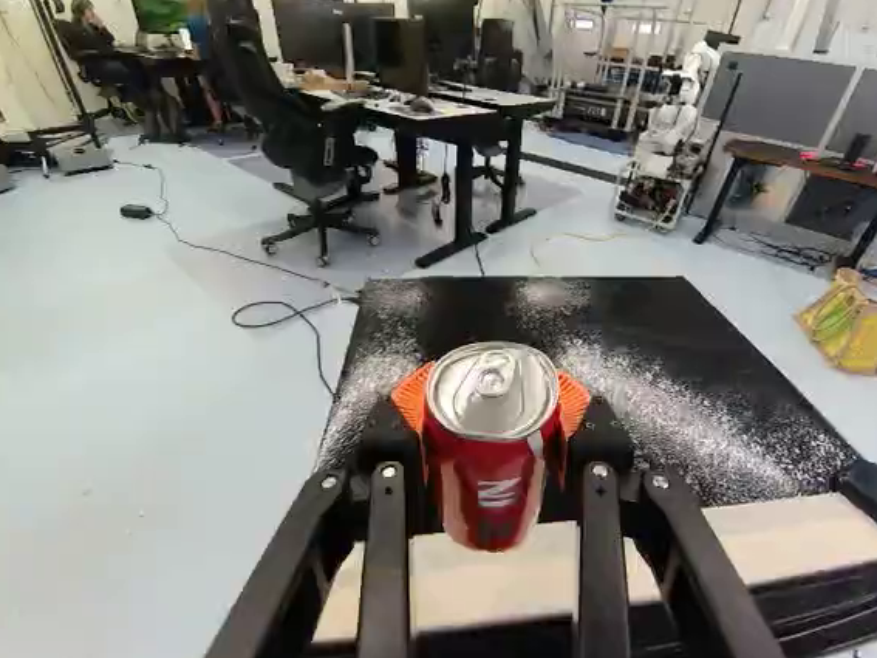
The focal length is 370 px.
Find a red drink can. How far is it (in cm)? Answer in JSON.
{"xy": [494, 392], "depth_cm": 15.1}
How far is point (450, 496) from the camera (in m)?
0.161
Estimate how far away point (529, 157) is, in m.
4.423
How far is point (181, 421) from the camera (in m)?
1.186
